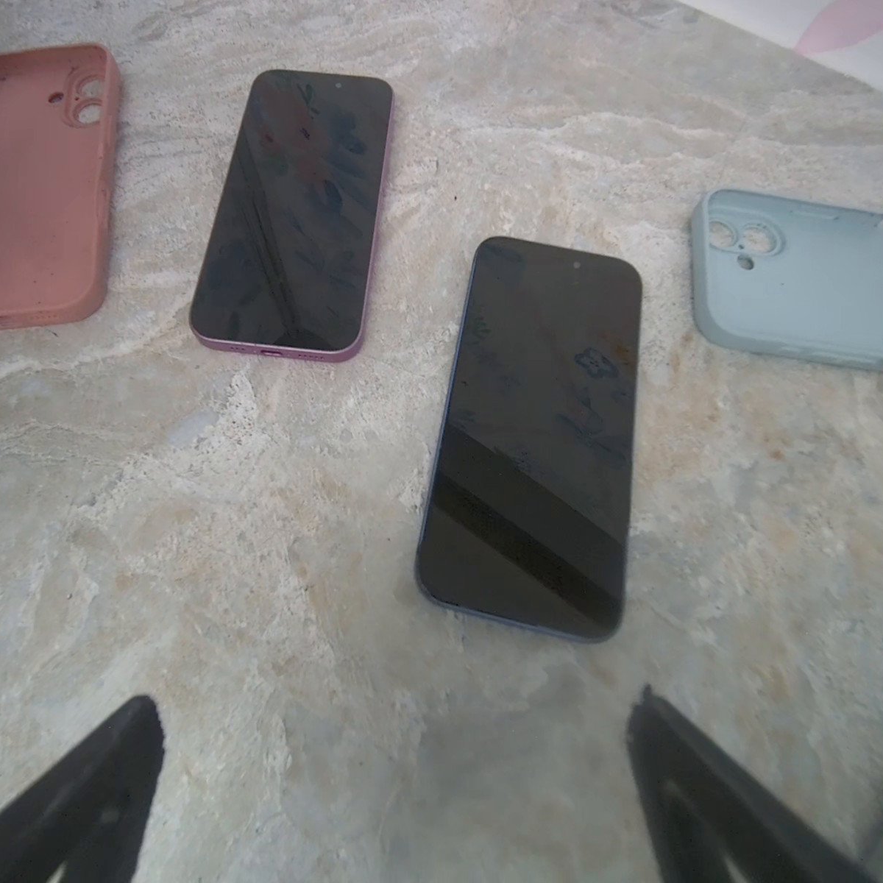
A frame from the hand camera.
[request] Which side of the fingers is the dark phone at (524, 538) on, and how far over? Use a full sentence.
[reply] The horizontal offset in the image from the tool tip to the dark phone at (524, 538) is 1.8 inches to the right.
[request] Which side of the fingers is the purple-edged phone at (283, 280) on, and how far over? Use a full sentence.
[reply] The horizontal offset in the image from the tool tip to the purple-edged phone at (283, 280) is 1.7 inches to the left.
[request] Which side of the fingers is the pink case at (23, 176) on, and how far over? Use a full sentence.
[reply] The horizontal offset in the image from the tool tip to the pink case at (23, 176) is 6.7 inches to the left.
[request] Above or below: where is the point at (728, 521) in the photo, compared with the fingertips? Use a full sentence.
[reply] In the photo, the point at (728, 521) is above the fingertips.
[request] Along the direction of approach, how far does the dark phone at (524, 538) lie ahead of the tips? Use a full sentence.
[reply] Along the tool axis, the dark phone at (524, 538) sits beyond the tool tip by 3.0 inches.
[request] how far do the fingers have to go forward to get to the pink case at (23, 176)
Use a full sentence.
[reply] Projected onto the approach axis, the distance from the fingertips to the pink case at (23, 176) comes to 7.8 inches.
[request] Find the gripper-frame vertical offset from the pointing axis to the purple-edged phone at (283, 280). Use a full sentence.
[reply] For the arm to point straight at the purple-edged phone at (283, 280), its up/down shift in the end effector's frame is 2.0 inches up.
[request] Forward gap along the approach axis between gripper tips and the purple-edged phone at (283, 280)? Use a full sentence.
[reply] The forward offset of the purple-edged phone at (283, 280) from the gripper's fingertips along the gripper's pointing direction is 6.0 inches.
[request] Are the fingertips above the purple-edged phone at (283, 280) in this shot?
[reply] No.
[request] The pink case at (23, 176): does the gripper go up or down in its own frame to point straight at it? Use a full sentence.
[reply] To aim directly at the pink case at (23, 176), the end effector must shift, in its own frame, up.
